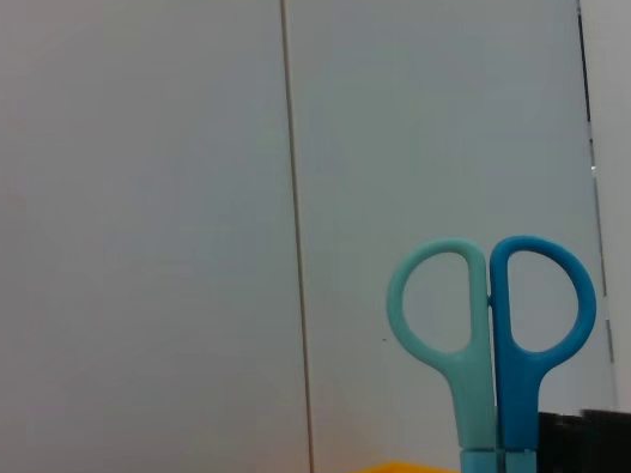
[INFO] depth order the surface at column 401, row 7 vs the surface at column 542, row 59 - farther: The surface at column 542, row 59.
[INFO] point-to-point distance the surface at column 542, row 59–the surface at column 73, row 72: 48.2 cm.
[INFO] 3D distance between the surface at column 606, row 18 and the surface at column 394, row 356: 43.8 cm.
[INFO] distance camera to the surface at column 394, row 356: 55.6 cm.
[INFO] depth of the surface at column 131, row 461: 41.6 cm.
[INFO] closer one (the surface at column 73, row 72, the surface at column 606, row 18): The surface at column 73, row 72.
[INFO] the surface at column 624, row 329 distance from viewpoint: 74.2 cm.
